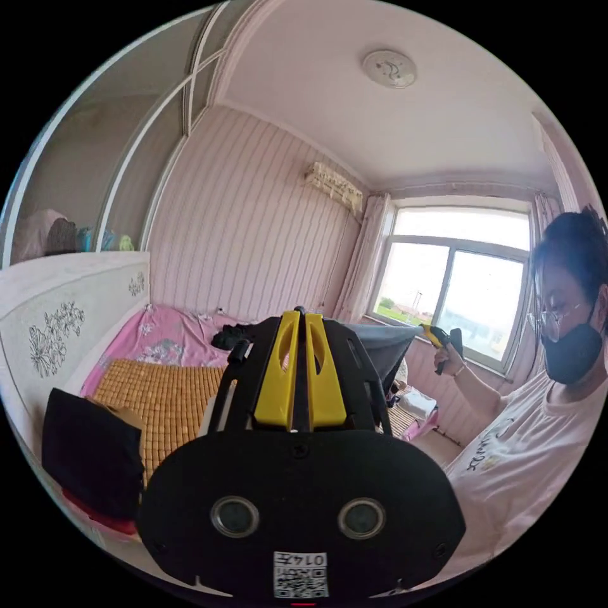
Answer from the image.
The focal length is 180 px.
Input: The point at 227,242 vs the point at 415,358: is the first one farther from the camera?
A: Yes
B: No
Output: B: No
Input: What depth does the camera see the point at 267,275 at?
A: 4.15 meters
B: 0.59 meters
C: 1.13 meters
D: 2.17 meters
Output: D: 2.17 meters
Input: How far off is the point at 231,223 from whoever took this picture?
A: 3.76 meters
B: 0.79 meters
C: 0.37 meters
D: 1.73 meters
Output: D: 1.73 meters
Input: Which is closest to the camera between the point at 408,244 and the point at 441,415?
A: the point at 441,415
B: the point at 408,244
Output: A: the point at 441,415
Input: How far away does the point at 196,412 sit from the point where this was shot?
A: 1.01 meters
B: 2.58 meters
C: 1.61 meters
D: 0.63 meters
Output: D: 0.63 meters
